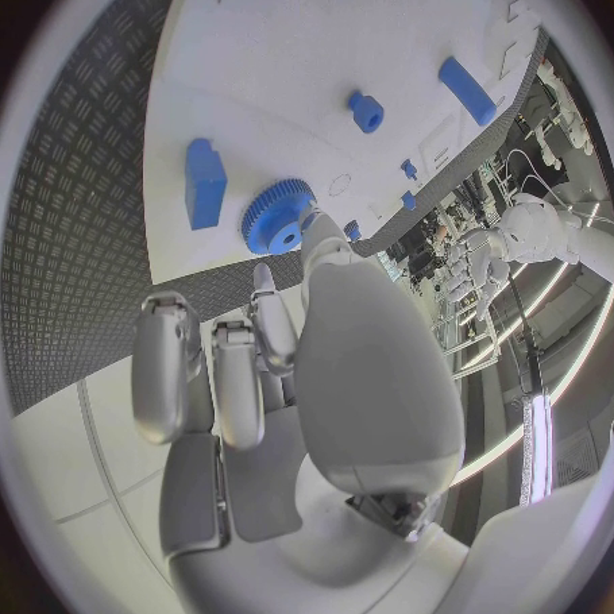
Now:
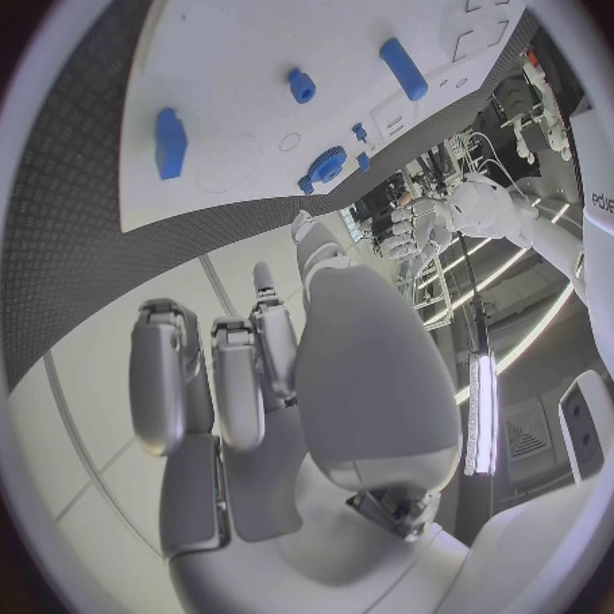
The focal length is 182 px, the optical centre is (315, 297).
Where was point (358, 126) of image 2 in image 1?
[406, 162]
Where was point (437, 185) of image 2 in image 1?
[476, 215]
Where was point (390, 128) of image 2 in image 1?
[437, 161]
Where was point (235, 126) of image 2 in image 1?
[282, 164]
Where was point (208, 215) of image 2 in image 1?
[250, 266]
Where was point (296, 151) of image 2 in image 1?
[345, 195]
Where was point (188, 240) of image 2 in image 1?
[228, 292]
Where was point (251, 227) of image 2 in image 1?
[294, 277]
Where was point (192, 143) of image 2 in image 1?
[231, 183]
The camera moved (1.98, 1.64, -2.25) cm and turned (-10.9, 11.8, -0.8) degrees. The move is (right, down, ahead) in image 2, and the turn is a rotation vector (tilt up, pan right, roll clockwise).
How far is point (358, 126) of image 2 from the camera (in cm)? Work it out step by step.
Match in image 1: (406, 162)
Lens distortion: too large to triangulate
Depth by eye ~ 19.1 cm
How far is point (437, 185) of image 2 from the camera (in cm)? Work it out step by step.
Match in image 1: (476, 215)
Lens distortion: too large to triangulate
Depth by eye ~ 68.7 cm
